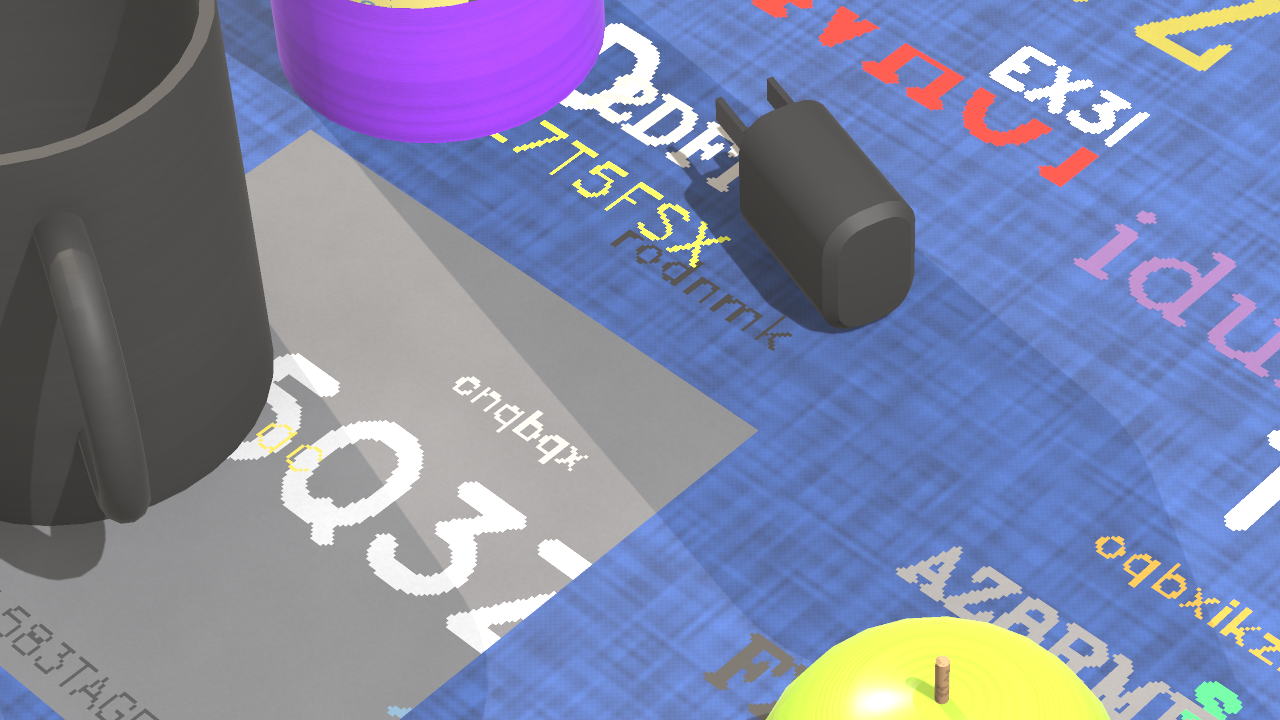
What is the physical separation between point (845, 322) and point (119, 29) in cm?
16.3

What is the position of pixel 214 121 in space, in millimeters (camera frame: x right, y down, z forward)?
(-83, -46, 726)

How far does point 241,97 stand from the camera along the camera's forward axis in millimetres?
853

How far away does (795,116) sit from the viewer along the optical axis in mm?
791

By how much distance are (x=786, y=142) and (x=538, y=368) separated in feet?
0.232

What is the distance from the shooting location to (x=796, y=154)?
784mm

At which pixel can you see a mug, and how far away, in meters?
(123,255), 0.719 meters

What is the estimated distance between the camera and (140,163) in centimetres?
70.7

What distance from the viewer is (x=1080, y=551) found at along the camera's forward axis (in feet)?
2.457

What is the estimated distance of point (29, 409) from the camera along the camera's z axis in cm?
74.0

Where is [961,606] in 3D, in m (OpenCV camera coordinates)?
(0.064, 0.049, 0.740)

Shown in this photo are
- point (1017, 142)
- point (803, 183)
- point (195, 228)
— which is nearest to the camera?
point (195, 228)

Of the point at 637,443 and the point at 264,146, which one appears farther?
the point at 264,146

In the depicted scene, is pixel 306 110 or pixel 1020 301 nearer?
pixel 1020 301

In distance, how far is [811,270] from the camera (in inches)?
30.82

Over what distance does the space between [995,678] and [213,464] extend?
7.79 inches

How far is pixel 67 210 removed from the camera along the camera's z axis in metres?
0.704

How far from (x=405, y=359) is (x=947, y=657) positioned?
19.4 centimetres
